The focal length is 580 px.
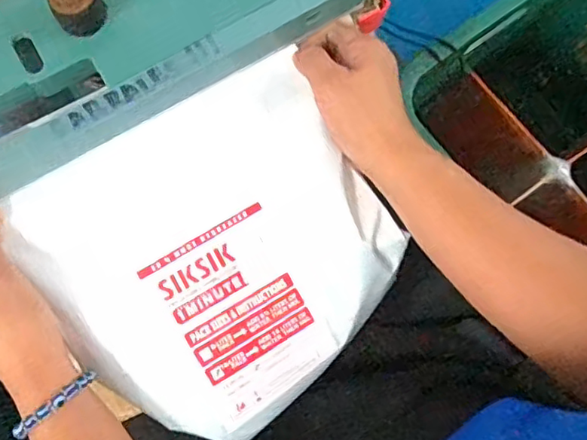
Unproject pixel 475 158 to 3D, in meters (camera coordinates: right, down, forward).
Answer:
(0.227, -0.078, 0.755)

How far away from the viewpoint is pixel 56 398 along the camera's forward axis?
0.333 m

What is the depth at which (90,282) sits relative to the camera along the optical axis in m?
0.381

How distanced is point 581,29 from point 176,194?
636 millimetres

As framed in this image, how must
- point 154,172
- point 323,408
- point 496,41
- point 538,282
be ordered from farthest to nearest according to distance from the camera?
1. point 496,41
2. point 323,408
3. point 154,172
4. point 538,282

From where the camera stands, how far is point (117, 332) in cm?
38.0

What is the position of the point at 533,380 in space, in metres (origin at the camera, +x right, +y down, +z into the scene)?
(0.162, 0.109, 0.419)

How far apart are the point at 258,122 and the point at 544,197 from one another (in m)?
0.451

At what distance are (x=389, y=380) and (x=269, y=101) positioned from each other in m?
0.228

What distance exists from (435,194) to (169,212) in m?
0.177

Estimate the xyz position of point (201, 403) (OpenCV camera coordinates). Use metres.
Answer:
(-0.062, 0.122, 0.385)

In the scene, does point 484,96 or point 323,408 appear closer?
point 323,408

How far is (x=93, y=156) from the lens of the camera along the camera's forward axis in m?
0.401

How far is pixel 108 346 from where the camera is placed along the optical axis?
14.94 inches

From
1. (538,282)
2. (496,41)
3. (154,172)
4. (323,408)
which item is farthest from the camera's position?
(496,41)

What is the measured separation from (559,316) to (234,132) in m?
0.235

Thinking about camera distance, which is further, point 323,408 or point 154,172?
point 323,408

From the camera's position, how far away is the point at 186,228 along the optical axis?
393 millimetres

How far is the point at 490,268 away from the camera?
1.232ft

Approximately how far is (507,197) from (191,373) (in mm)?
511

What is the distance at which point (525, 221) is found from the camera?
376 millimetres

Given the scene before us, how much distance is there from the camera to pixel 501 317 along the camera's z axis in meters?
0.383

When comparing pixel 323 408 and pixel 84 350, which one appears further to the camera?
pixel 323 408
